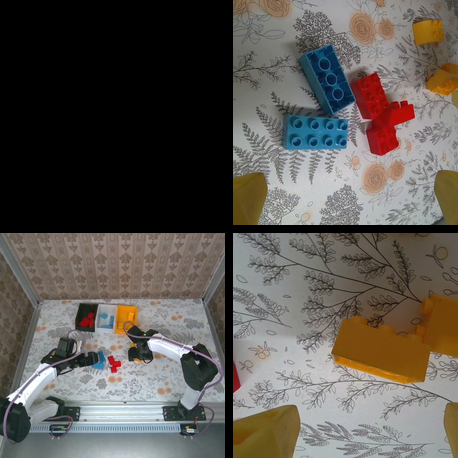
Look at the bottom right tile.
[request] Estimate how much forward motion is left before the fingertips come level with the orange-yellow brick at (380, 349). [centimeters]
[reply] 1.7cm
